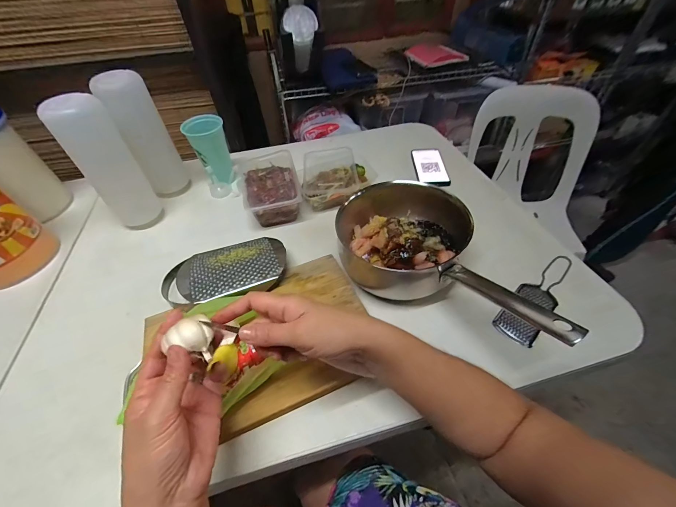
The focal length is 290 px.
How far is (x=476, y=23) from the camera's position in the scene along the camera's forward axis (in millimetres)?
1125

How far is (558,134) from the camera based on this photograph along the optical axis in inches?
52.89

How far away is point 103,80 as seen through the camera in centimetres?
51.1

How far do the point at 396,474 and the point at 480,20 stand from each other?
1481mm

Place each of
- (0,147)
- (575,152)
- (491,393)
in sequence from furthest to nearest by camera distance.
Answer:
(575,152), (0,147), (491,393)

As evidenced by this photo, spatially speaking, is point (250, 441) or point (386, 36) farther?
point (386, 36)

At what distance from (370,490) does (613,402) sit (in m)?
1.06

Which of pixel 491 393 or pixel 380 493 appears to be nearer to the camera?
pixel 491 393

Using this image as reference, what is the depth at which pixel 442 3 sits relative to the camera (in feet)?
3.91

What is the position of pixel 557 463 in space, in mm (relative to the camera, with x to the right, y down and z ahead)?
(186, 178, 247)

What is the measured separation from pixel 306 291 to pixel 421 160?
0.46m

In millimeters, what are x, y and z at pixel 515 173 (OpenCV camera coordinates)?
(659, -299, 1079)

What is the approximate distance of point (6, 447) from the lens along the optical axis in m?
0.35

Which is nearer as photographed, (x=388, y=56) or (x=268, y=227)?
(x=268, y=227)

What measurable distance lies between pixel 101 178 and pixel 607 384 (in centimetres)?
157.5

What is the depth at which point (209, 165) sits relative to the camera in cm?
65.3

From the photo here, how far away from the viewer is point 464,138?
1218mm

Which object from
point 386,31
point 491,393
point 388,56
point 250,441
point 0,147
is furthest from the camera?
point 386,31

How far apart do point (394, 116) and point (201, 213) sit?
2.489 ft

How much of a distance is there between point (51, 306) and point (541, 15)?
4.997 feet

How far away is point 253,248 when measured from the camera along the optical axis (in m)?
0.52

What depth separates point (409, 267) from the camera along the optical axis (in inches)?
17.49

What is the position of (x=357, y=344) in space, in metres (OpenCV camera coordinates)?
(0.018, 0.083, 0.265)
